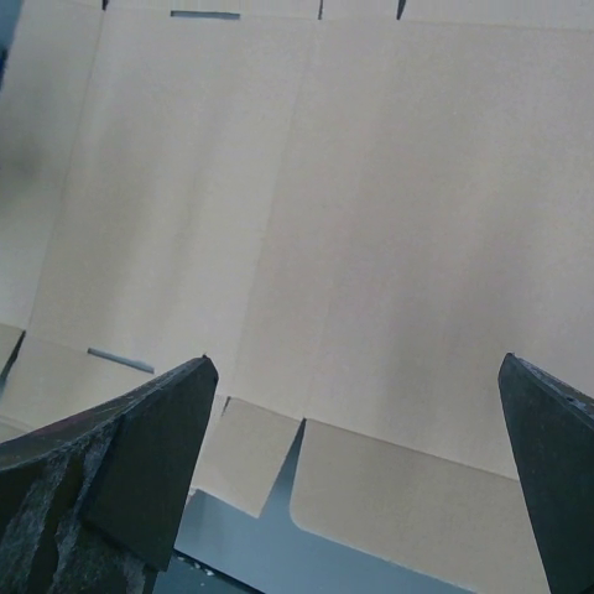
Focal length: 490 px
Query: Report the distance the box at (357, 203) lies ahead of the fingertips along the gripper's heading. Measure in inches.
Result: approximately 6.4 inches
